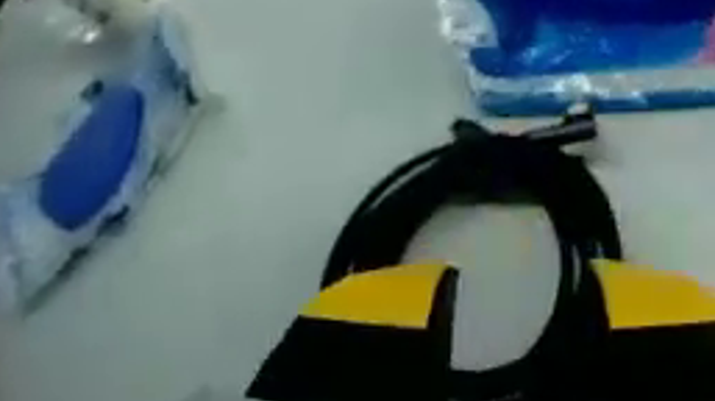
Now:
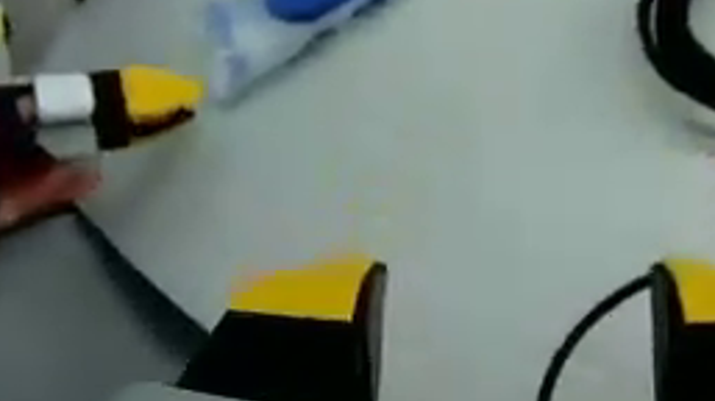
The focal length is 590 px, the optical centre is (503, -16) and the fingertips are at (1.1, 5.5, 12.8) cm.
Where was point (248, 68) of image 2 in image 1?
[26, 279]
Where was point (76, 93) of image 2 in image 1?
out of view
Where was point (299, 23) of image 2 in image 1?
[63, 231]
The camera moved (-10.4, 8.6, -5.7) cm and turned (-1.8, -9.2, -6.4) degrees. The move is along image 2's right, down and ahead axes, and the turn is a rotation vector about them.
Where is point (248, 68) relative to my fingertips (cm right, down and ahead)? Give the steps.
In image 1: (26, 279)
Lens distortion: too large to triangulate
Depth by eye ≈ 33.8 cm
Right of the camera ≈ -15.7 cm
Down from the camera ≈ 5.1 cm
From the fingertips = (right, down, depth) - fingertips = (-15.7, 5.1, 33.8) - (1.1, 5.5, 12.8) = (-16.8, -0.4, 21.0) cm
Would the fingertips close on that exact spot? no
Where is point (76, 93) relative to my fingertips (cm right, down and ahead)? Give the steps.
In image 1: out of view, so can't triangulate
Depth by eye ≈ 24.2 cm
Right of the camera ≈ -22.0 cm
Down from the camera ≈ 5.6 cm
From the fingertips = (right, down, depth) - fingertips = (-22.0, 5.6, 24.2) - (1.1, 5.5, 12.8) = (-23.1, 0.1, 11.4) cm
Would the fingertips close on that exact spot? no
